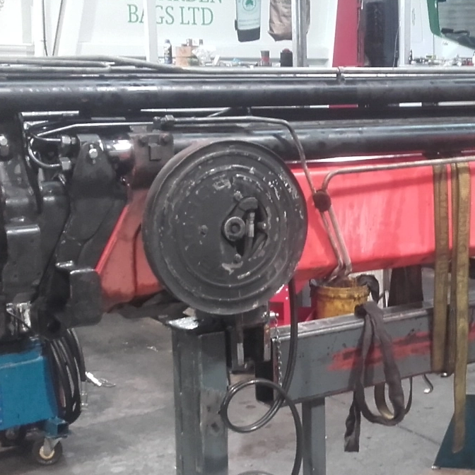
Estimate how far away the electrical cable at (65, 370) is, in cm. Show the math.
Edges: (59, 332), (77, 419)
Real span: about 34.9 cm
Span in pixels = sqrt((77 - 59)^2 + (419 - 332)^2) = 89 px
Focal length: about 1010 px
Depth = focal length * real span / span in pixels = 1010 * 34.9 / 89 = 396.1 cm
